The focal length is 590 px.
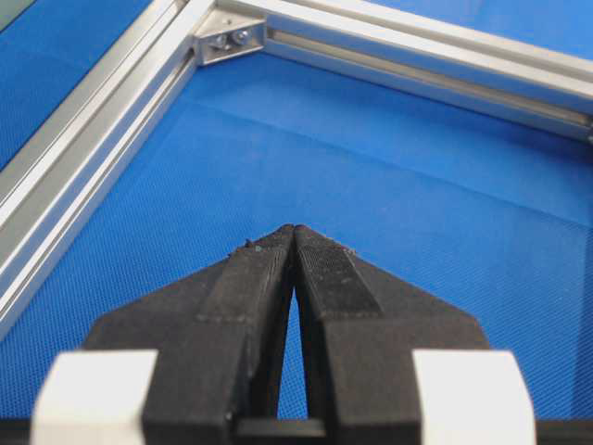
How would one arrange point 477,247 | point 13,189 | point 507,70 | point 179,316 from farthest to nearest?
point 507,70
point 477,247
point 13,189
point 179,316

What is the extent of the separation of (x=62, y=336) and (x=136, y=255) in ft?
0.143

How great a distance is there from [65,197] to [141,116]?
0.215 ft

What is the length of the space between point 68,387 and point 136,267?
0.182 m

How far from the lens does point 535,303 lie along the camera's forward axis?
24.2 cm

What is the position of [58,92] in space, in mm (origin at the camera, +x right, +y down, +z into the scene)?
(-118, -66, 306)

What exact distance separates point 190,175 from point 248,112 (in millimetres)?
51

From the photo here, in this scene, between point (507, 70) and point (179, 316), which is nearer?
point (179, 316)

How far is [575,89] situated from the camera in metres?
0.280

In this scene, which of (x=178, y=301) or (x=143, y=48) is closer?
(x=178, y=301)

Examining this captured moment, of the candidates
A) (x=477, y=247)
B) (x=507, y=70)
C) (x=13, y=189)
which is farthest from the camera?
(x=507, y=70)

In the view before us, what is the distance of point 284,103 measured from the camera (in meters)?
0.308

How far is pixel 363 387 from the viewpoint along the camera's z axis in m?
0.065

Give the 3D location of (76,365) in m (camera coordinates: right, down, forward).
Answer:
(-0.024, 0.017, 0.068)

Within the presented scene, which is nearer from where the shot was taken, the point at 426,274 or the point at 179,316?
the point at 179,316

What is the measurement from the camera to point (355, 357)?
7.0cm

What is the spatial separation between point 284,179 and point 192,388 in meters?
0.215

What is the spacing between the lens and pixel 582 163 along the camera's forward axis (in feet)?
0.954

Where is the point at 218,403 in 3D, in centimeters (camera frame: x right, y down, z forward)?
(-0.7, 2.0, 6.3)

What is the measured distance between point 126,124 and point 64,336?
10.0 cm

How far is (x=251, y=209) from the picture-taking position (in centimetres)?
26.5

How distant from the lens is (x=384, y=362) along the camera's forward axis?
0.069 metres

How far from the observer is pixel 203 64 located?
32.0 cm
